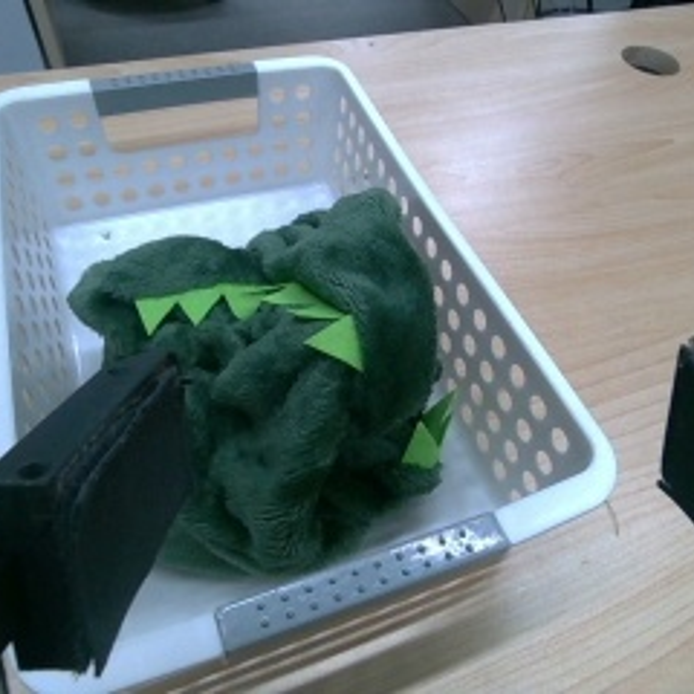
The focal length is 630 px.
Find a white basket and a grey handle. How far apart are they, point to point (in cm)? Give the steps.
White basket: at (88, 195), depth ≈ 32.5 cm
Grey handle: at (183, 88), depth ≈ 30.4 cm
Gap in the image plane ≈ 7.3 cm
Depth gap = 32.5 − 30.4 = 2.1 cm
Distance = √(gap in the image plane² + depth gap²) = √(7.3² + 2.1²) = 7.6 cm
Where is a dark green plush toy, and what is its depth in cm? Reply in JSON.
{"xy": [305, 412], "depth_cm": 17.5}
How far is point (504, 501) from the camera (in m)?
0.25
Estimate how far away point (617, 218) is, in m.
0.38
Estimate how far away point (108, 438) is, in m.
0.07
